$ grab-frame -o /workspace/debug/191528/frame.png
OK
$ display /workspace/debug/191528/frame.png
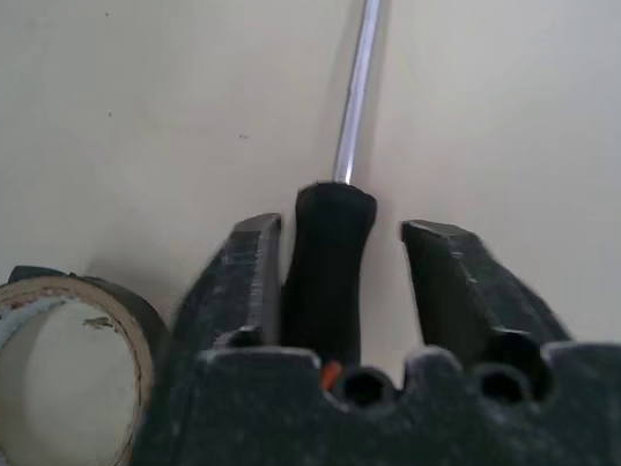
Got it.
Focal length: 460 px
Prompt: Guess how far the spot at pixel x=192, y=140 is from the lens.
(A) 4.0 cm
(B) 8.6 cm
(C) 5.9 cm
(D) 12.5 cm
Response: (D) 12.5 cm

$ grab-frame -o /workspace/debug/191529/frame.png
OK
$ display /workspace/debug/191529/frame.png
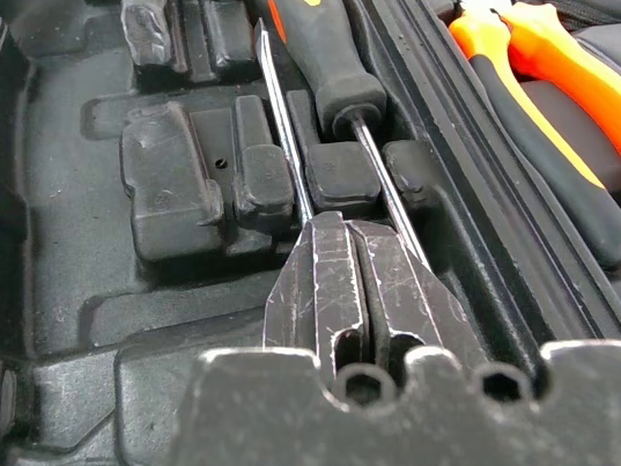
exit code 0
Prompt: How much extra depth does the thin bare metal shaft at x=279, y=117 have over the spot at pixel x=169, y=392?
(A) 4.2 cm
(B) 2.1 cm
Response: (A) 4.2 cm

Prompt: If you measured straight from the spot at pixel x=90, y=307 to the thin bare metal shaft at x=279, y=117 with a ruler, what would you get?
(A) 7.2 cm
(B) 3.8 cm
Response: (A) 7.2 cm

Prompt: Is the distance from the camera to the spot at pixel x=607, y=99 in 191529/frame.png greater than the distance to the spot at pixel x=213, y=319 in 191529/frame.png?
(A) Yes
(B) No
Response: (A) Yes

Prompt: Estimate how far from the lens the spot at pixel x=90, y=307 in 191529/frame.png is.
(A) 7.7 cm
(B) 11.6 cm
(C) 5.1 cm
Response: (B) 11.6 cm

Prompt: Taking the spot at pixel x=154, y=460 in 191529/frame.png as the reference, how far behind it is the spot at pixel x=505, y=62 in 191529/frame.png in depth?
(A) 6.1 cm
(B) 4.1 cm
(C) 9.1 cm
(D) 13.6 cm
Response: (A) 6.1 cm

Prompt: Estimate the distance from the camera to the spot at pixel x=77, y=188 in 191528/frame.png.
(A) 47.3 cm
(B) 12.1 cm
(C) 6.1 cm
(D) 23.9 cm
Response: (B) 12.1 cm

